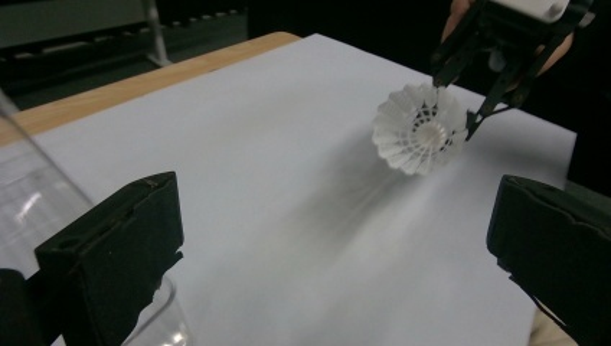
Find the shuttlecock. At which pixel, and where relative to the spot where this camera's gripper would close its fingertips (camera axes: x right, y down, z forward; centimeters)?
[420,130], offset (7.9, -4.1, 12.9)

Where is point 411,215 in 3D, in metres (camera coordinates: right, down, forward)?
(0.108, 0.043, 0.320)

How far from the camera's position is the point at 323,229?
29.6 centimetres

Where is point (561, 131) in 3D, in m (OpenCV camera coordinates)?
(0.392, -0.064, 0.475)

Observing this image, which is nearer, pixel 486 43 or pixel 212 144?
pixel 486 43

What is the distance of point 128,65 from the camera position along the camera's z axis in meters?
1.792

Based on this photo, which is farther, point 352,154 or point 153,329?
point 352,154

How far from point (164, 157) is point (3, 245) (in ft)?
0.491

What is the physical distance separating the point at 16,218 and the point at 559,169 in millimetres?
599

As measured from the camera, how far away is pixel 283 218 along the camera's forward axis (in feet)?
0.989

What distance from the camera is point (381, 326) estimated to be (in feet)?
0.771

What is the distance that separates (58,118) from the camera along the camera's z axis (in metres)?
0.408

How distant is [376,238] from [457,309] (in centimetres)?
8.6

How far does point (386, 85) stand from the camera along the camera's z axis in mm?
529

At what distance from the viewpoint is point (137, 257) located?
7.0cm

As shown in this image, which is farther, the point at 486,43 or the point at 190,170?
the point at 190,170

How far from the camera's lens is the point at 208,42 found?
215.2 cm

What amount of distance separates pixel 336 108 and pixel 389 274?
0.864 ft
